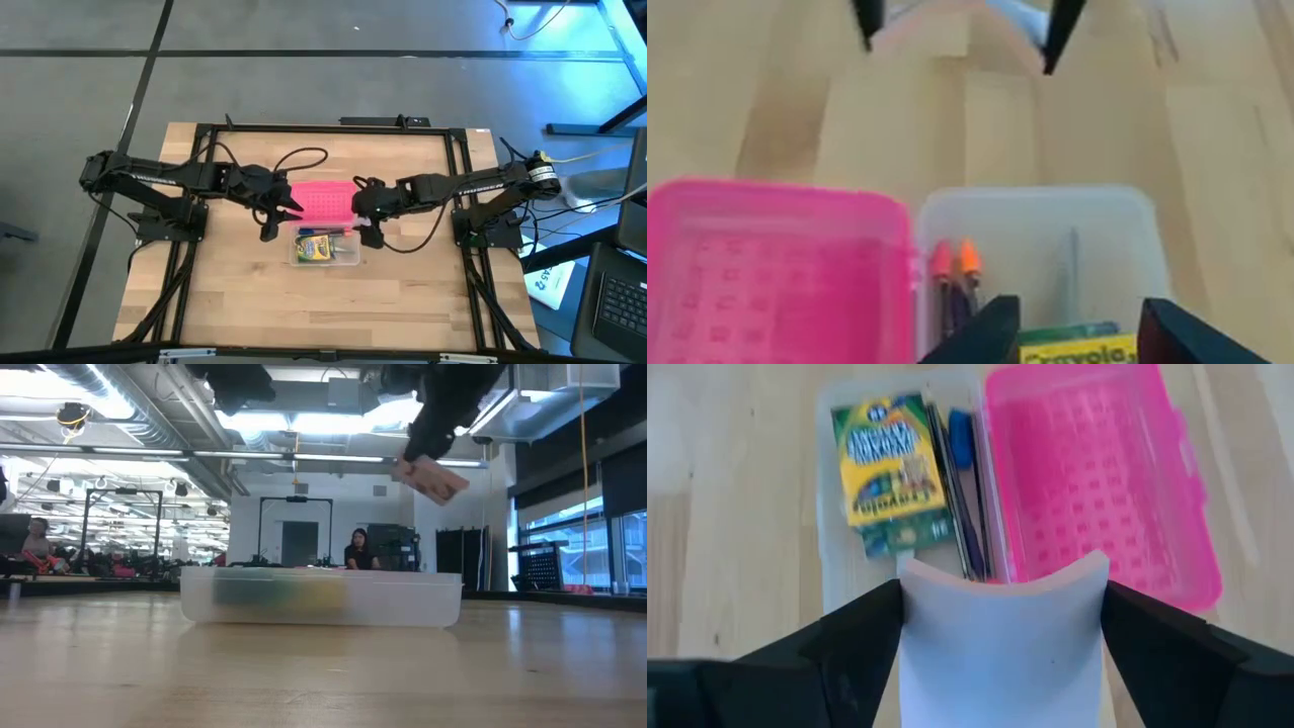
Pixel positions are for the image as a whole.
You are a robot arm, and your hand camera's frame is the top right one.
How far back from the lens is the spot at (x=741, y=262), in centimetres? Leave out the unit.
36.2

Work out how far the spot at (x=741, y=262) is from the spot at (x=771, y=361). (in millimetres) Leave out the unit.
61

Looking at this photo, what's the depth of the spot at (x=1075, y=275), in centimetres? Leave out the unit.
36.7

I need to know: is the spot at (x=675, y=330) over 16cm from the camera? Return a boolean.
True

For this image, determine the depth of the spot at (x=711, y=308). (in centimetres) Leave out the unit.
34.6

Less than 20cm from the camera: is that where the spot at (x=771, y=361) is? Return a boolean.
False

